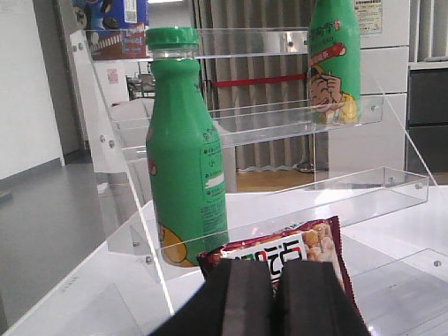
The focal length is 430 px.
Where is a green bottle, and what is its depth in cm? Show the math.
Location: (184, 150)
Edges: (146, 150), (220, 141)
Apparent size = sqrt((220 - 146)^2 + (150 - 141)^2) = 75 px
Physical size: about 6.3 cm
Distance from the camera = focal length * physical size / apparent size = 430 * 6.3 / 75 = 36.1 cm
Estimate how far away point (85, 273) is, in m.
0.625
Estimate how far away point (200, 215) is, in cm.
38.2
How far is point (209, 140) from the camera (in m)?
0.374
